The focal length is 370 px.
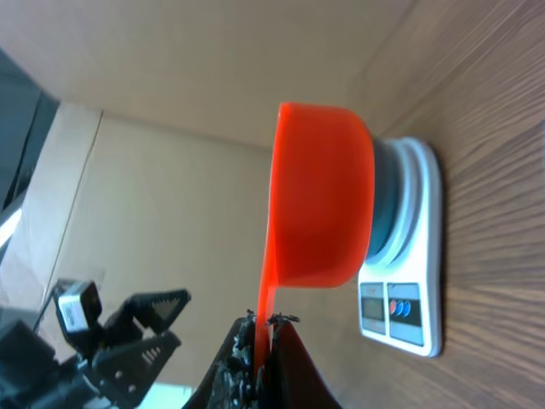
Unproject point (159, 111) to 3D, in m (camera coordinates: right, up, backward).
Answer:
(-0.328, 0.269, -1.068)

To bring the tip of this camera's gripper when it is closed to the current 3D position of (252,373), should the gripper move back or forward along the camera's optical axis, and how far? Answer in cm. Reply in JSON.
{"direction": "back", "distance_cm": 3.0}

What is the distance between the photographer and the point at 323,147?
0.341 ft

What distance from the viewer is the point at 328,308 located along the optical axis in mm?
630

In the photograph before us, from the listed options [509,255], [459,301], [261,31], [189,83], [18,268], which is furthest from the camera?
[18,268]

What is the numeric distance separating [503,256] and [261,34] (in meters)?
0.522

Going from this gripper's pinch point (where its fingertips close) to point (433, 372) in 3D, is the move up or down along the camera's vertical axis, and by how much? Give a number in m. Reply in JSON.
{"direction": "down", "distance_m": 0.113}

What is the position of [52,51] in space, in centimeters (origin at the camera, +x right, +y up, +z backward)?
(-47.6, 33.1, -79.1)

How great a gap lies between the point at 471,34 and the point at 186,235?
3.170 ft

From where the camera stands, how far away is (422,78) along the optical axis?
436 mm

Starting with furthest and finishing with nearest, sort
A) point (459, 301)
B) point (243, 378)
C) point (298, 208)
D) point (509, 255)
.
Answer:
1. point (459, 301)
2. point (509, 255)
3. point (298, 208)
4. point (243, 378)

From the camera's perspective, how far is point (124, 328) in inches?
17.55

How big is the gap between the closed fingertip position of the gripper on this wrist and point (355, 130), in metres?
0.062

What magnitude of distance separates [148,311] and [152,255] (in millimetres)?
694

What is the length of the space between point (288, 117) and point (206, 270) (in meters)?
1.097

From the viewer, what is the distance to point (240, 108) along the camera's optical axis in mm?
949

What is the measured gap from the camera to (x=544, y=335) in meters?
0.224

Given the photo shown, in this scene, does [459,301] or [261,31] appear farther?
[261,31]

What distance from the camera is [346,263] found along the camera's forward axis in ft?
0.351

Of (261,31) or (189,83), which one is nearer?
(261,31)

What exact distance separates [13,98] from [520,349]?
3456 mm

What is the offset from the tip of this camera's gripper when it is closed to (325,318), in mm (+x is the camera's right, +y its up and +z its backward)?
(92, -164, -548)

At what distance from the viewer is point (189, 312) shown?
1137 millimetres

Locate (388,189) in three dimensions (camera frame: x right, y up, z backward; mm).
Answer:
(109, 14, -347)

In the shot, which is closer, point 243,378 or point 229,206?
point 243,378

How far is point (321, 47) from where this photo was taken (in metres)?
0.630

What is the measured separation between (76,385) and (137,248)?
759 millimetres
